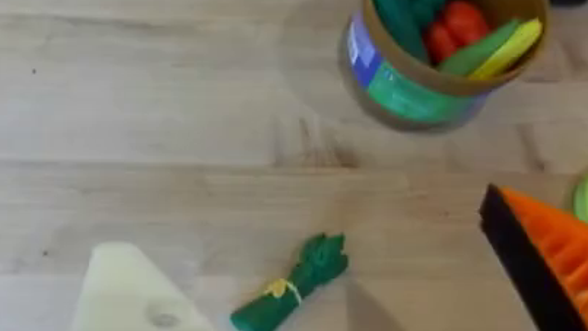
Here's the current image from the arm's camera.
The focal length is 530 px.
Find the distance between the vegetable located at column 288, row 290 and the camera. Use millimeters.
383 mm

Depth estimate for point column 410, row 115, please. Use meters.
0.446 m

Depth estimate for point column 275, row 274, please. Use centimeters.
40.9 cm

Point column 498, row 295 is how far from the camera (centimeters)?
43.5 cm

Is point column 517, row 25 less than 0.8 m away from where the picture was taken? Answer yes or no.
yes

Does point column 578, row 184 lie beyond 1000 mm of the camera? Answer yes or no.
no

